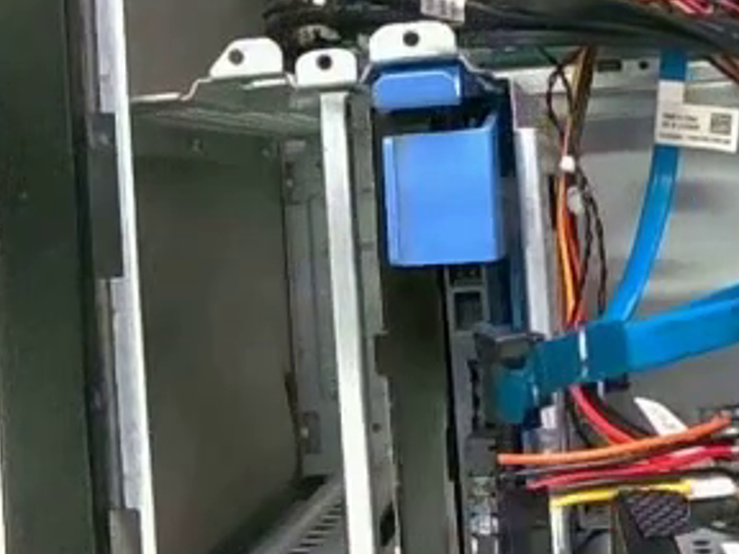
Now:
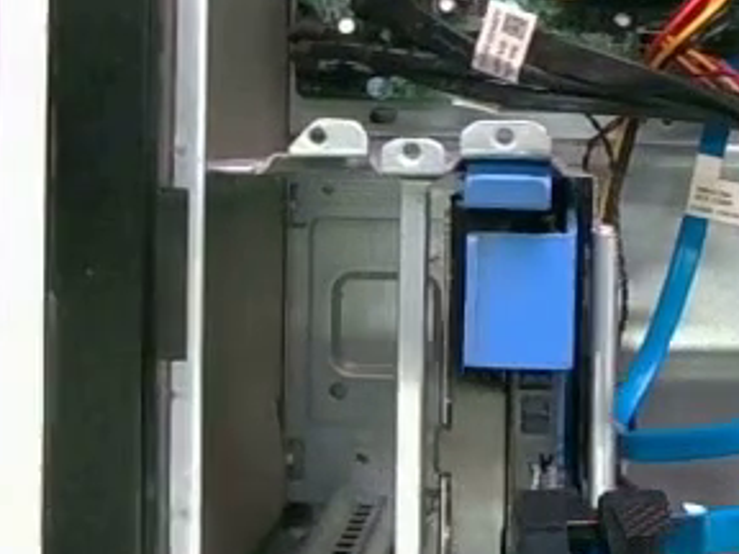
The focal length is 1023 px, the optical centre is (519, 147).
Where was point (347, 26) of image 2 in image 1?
[320, 0]
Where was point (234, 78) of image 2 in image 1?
[197, 45]
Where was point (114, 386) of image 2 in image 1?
[54, 301]
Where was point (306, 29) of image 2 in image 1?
[278, 5]
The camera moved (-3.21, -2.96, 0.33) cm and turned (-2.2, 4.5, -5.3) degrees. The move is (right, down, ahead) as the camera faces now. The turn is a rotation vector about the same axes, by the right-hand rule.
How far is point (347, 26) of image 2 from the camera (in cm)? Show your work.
Match in image 1: (320, 0)
Lens distortion: small
Without the rotation = (320, 0) rotated by (2.2, -4.5, 5.3) degrees = (250, -65)
Parallax in x = 250 - 347 = -97 px
Pixels from centre = 250 - 519 = -269 px
Depth = (focal length * move right - pixels from centre * move ahead) / parallax = (1023 * (-3.21) - (-269) * 0.33) / (-97) = (-3283.83 - (-88.77)) / (-97) = -3195.06 / (-97) = 32.9 cm
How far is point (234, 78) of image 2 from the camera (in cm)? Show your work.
Match in image 1: (197, 45)
Lens distortion: small
Without the rotation = (197, 45) rotated by (2.2, -4.5, 5.3) degrees = (118, -32)
Parallax in x = 118 - 234 = -116 px
Pixels from centre = 118 - 519 = -401 px
Depth = (focal length * move right - pixels from centre * move ahead) / parallax = (1023 * (-3.21) - (-401) * 0.33) / (-116) = (-3283.83 - (-132.33)) / (-116) = -3151.5 / (-116) = 27.2 cm
